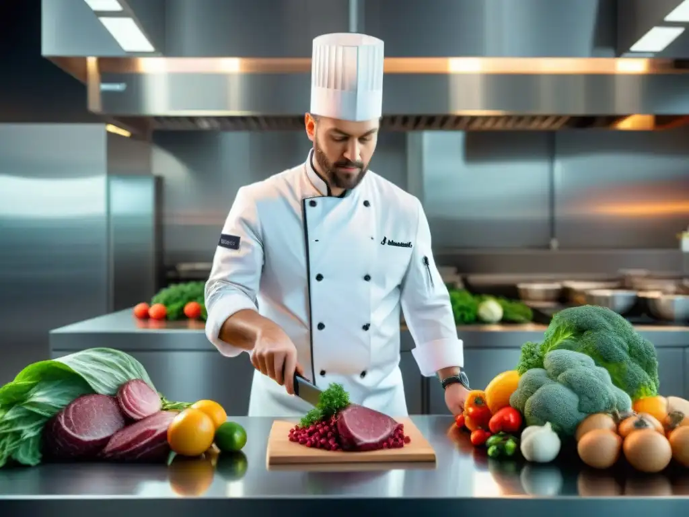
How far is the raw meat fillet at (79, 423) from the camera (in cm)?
150.0
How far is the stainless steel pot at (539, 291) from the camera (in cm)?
425.0
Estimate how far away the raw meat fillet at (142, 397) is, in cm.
158.8
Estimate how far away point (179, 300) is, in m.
3.795
